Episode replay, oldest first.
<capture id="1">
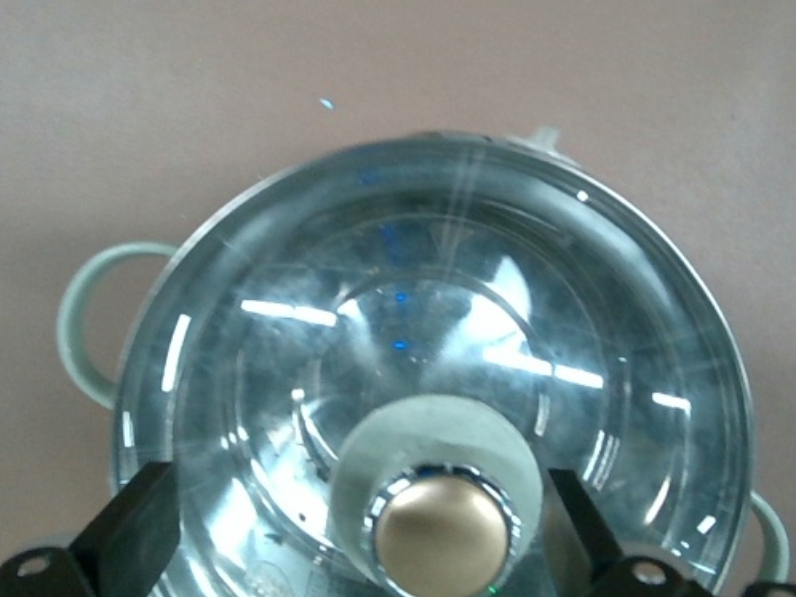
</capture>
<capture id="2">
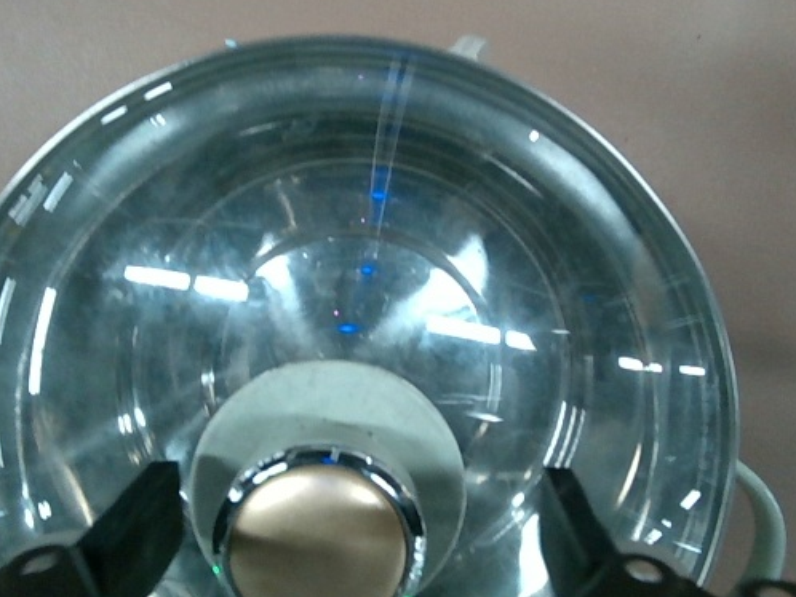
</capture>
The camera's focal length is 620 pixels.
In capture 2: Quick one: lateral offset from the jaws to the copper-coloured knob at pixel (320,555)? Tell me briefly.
Close to 0.7 centimeters left.
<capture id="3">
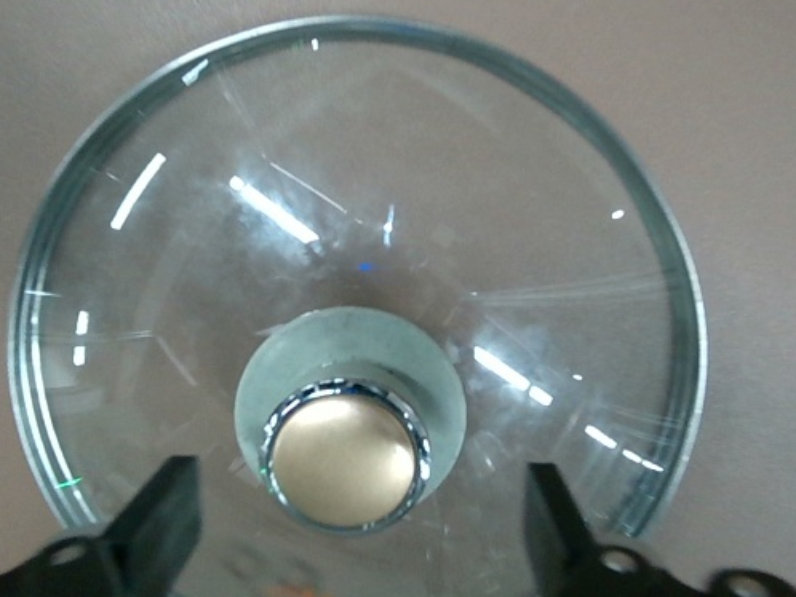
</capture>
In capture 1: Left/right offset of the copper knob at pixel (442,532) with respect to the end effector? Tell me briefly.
Probably 2.1 centimeters right.
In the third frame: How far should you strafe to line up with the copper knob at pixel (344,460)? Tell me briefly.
0.3 centimeters left.
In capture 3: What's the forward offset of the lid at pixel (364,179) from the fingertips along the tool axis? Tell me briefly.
Approximately 4.4 centimeters.
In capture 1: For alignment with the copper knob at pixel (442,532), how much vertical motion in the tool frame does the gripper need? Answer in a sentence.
I'd say 0.7 centimeters down.
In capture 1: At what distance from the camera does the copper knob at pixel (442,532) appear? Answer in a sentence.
It's roughly 16.2 centimeters from the lens.
